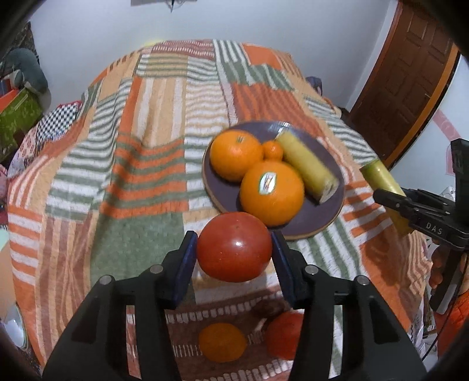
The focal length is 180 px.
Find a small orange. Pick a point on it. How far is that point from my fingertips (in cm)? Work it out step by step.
Where the fingertips would meet: at (234, 236), depth ≈ 13.1 cm
Small orange: at (235, 150), depth ≈ 19.4 cm
Forward = object depth - fingertip depth = 19.4 - 13.1 = 6.3 cm
Right of the fingertips ≈ 0.0 cm
Down from the fingertips ≈ -7.7 cm
Straight-line distance = √(forward² + right² + down²) = √(6.3² + 0.0² + (-7.7)²) = 9.9 cm
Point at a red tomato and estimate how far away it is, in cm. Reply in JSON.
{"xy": [235, 243], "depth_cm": 9.6}
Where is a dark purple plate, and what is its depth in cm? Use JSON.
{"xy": [313, 217], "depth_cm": 19.8}
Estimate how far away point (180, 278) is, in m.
0.073
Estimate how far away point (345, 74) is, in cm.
136.1
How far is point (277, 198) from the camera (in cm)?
15.6
